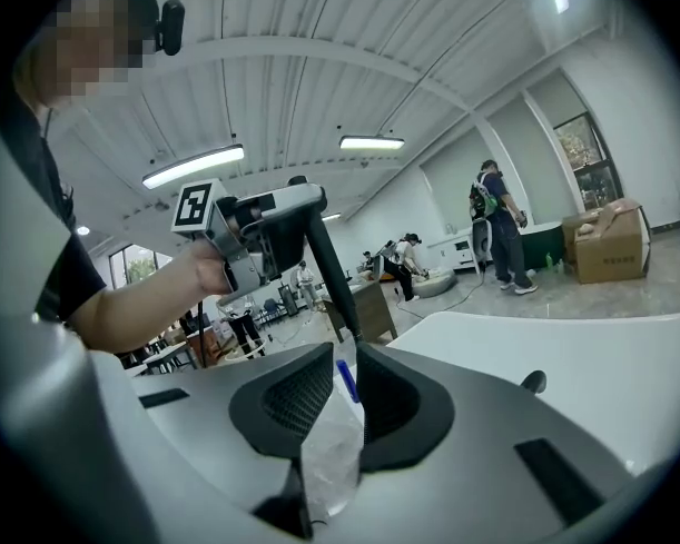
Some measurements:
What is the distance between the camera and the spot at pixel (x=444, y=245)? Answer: About 107.8 inches from the camera.
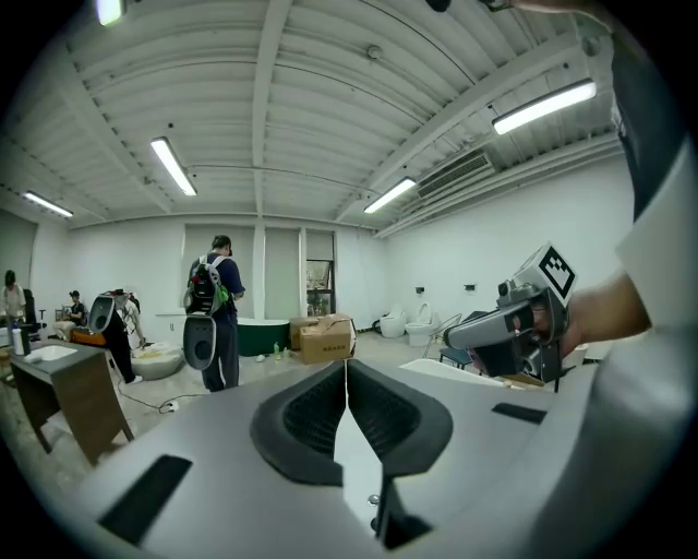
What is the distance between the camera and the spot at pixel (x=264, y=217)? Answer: About 123.1 inches from the camera.
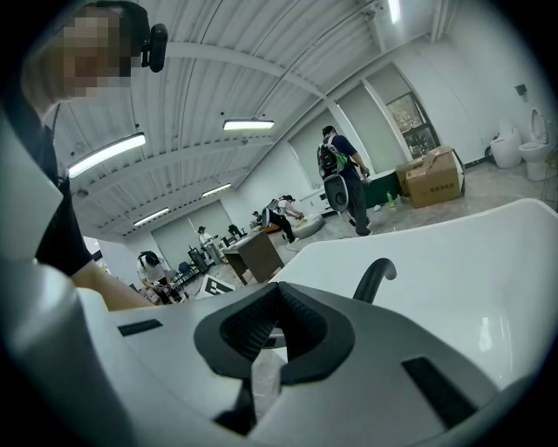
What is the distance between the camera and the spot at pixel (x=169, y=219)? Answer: About 141.4 inches from the camera.
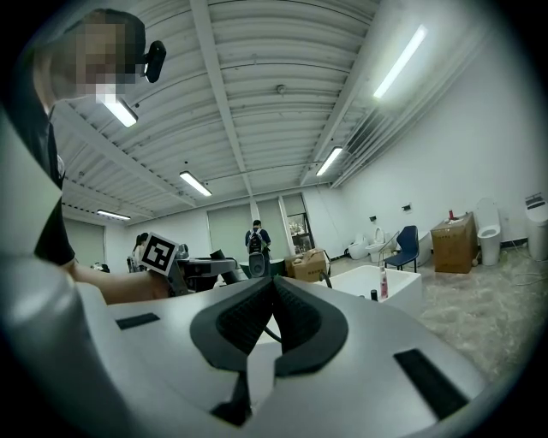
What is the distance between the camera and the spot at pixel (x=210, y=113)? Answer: About 52.7 inches from the camera.
